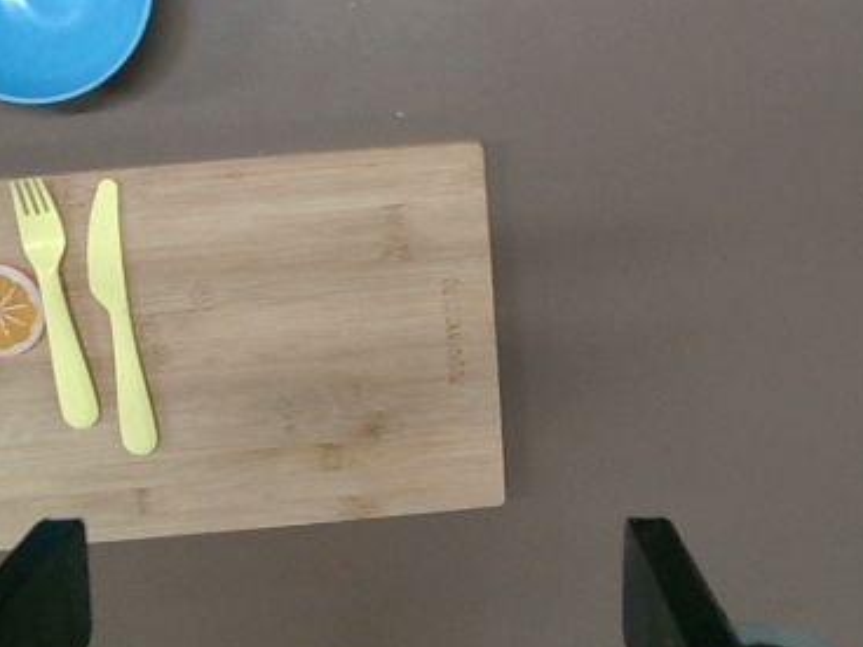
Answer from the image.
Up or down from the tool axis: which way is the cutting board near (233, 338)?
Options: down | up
down
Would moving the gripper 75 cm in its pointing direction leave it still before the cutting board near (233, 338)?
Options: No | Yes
No
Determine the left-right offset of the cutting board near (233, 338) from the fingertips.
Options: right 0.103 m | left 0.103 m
left 0.103 m
